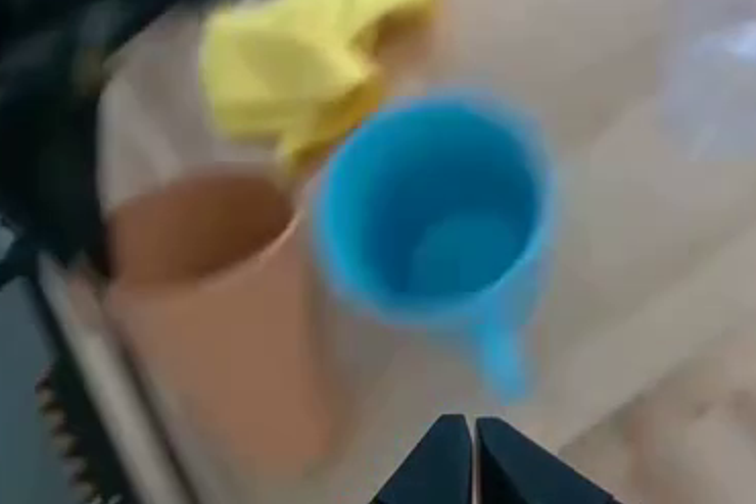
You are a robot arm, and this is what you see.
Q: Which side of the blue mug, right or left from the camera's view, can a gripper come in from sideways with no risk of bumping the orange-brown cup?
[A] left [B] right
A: B
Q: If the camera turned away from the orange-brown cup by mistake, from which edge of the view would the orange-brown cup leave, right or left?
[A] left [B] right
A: A
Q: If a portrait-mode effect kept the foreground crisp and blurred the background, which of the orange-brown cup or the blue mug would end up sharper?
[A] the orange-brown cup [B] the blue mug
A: A
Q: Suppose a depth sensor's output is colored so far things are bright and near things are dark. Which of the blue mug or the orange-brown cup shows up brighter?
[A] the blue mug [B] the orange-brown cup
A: A
